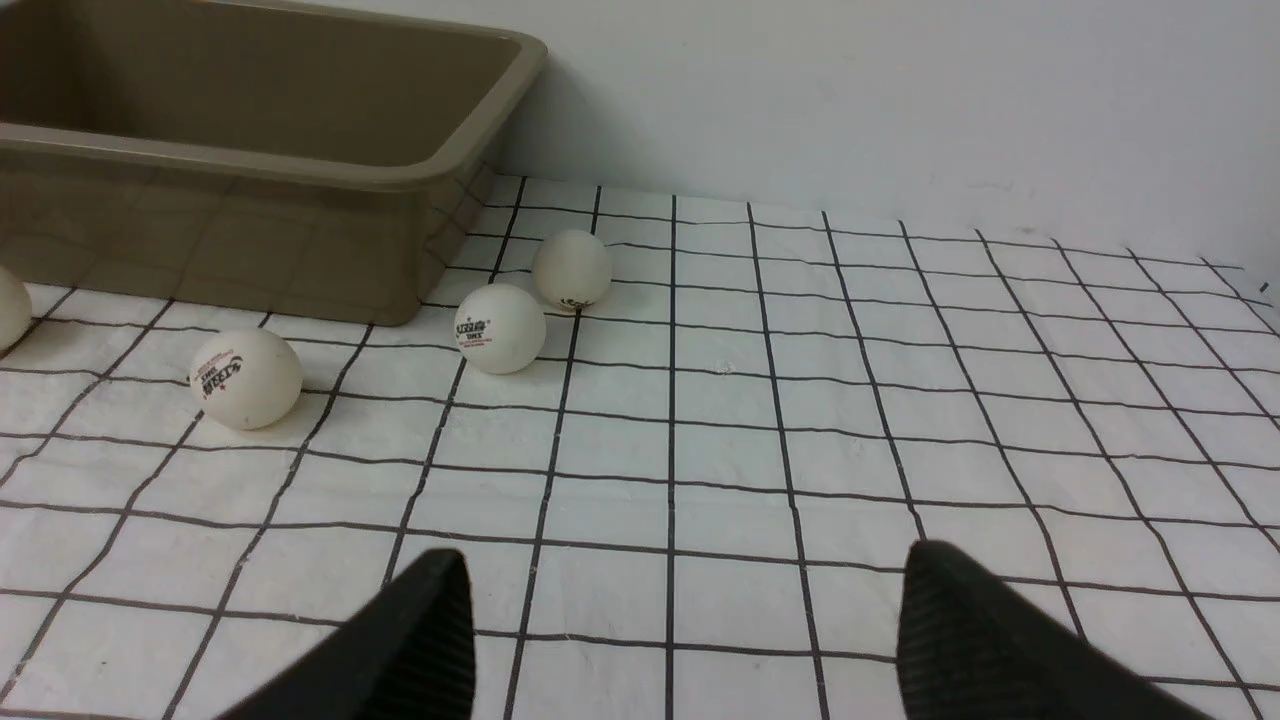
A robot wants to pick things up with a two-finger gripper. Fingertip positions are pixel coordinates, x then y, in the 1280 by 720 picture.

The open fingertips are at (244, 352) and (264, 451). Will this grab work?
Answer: No

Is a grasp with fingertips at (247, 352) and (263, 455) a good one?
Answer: No

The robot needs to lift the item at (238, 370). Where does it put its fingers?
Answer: [[179, 378], [334, 422]]

